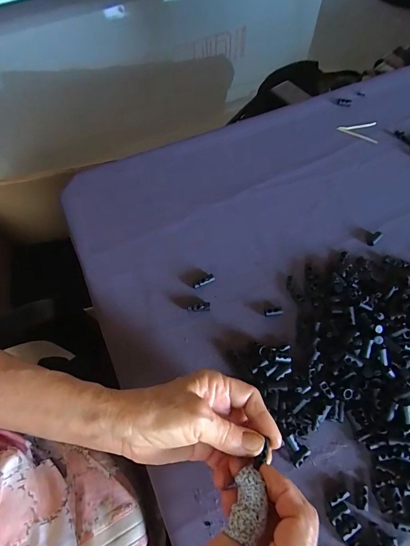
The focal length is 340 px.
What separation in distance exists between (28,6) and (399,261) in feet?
7.280

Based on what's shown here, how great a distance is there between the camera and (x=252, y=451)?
0.783 ft

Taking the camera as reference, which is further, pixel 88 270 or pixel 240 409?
pixel 88 270

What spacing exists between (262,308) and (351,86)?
40.9 cm

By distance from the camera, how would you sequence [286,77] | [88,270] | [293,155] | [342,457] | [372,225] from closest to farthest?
[342,457], [88,270], [372,225], [293,155], [286,77]

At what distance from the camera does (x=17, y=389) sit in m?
0.248

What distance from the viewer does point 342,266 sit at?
0.370 m

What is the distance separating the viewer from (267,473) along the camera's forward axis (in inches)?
8.96

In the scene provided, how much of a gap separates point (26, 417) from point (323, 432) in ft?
0.815

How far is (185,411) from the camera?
0.757 ft

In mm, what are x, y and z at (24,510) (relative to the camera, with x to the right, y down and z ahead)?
(-120, 159, 224)

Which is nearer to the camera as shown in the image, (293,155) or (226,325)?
(226,325)

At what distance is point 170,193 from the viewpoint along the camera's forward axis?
42.5 cm

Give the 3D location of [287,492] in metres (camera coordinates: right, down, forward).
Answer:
(0.052, 0.140, 0.215)

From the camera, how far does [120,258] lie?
0.384 meters

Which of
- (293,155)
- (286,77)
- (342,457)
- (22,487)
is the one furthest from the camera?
(286,77)

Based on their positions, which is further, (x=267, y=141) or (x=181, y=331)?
(x=267, y=141)

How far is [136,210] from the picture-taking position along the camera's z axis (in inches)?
16.11

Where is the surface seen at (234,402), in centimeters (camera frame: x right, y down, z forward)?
(2.3, 10.1, 26.2)

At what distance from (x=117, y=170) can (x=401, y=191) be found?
36.9 cm

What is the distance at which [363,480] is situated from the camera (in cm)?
28.3

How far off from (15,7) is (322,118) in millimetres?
2011
